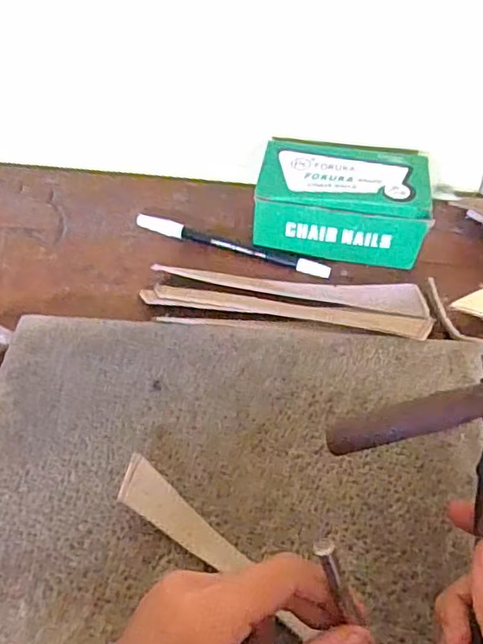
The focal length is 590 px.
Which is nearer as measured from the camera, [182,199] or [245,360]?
[245,360]

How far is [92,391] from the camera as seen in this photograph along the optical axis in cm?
35.7

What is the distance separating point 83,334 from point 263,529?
166 mm

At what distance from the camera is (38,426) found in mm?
343

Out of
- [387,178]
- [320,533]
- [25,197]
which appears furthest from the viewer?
[25,197]

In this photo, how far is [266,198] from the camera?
1.321ft

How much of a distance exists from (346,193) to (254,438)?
181 mm

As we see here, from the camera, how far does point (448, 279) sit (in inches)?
16.44

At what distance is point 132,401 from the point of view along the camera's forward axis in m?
0.352

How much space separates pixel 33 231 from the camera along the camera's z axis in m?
0.457

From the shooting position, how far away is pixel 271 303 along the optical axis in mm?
406

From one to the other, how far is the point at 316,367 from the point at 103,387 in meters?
0.129

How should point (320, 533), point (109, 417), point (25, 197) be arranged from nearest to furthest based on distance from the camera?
point (320, 533) < point (109, 417) < point (25, 197)

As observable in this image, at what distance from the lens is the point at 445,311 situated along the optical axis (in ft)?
1.306

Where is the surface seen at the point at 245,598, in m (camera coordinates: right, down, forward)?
(0.002, 0.104, 0.221)

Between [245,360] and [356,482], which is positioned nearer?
[356,482]

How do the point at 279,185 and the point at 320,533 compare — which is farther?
the point at 279,185

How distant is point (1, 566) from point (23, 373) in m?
0.112

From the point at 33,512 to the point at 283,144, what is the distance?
30.2 centimetres

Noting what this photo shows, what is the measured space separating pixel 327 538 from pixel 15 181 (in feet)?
1.225

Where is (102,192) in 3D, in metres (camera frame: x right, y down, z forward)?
(-0.111, -0.104, 0.484)

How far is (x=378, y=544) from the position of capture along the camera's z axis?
304 mm

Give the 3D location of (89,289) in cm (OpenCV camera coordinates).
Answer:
(-10.6, -2.2, 42.1)
